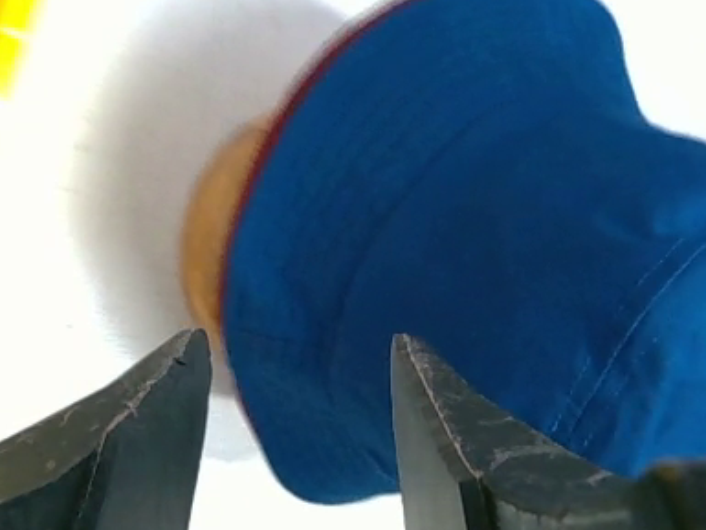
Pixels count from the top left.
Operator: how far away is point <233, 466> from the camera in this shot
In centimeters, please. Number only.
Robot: 40.0
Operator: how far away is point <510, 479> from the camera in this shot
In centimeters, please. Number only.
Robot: 7.4
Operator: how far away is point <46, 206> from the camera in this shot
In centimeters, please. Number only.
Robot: 31.1
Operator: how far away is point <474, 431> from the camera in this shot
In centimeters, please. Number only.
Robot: 9.1
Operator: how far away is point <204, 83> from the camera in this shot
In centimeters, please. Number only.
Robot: 35.0
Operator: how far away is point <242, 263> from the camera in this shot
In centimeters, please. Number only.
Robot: 25.5
